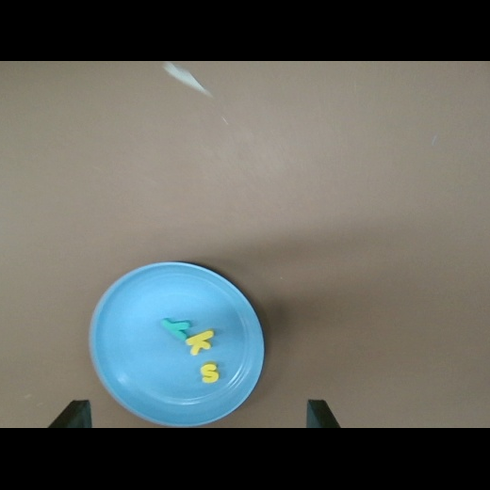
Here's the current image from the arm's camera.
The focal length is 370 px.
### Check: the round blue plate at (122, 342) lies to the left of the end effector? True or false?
True

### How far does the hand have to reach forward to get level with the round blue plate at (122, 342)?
About 25.9 cm

